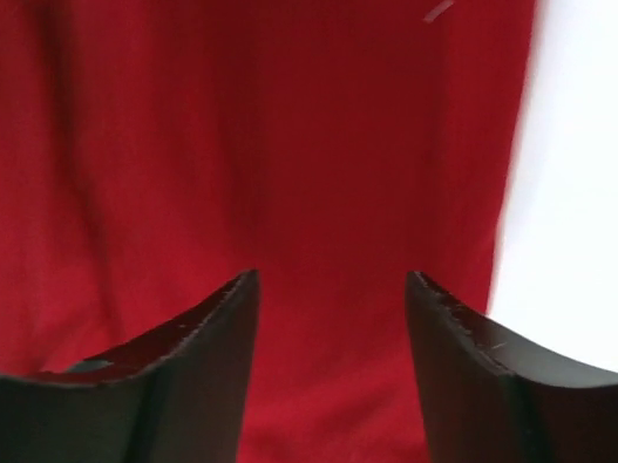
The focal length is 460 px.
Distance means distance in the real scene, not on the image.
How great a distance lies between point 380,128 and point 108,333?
13.6cm

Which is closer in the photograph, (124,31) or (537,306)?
(124,31)

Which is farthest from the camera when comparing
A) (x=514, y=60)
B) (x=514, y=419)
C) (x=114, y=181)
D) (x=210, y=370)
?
(x=114, y=181)

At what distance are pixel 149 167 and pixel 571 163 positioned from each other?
0.464 ft

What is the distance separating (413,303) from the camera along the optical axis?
141 mm

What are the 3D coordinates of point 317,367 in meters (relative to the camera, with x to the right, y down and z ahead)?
(0.004, 0.056, 0.190)

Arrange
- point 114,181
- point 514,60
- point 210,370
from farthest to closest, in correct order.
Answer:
point 114,181
point 514,60
point 210,370

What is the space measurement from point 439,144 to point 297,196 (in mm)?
49

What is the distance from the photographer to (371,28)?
12.8cm

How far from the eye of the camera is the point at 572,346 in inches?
7.16

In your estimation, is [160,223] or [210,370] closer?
[210,370]

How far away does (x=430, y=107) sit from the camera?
0.136 meters

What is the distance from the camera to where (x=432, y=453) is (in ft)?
0.374

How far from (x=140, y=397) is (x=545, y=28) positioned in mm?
139

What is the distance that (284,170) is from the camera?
151mm

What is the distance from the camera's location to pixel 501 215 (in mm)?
155

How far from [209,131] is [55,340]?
111 mm

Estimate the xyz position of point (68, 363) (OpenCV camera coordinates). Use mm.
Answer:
(-100, 55, 194)

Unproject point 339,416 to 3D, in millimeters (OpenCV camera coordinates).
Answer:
(14, 83, 204)

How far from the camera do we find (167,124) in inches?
5.92

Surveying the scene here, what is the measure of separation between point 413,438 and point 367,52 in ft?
0.545

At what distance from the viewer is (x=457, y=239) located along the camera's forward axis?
15.7 cm

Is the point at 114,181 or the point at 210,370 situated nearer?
the point at 210,370
